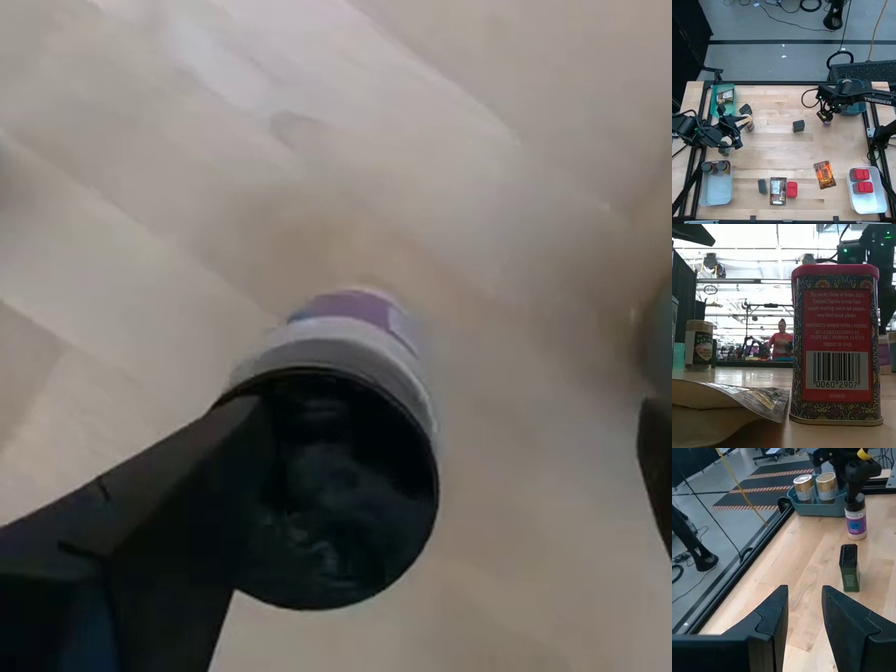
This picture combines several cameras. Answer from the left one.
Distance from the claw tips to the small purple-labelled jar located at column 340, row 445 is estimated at 20 mm.
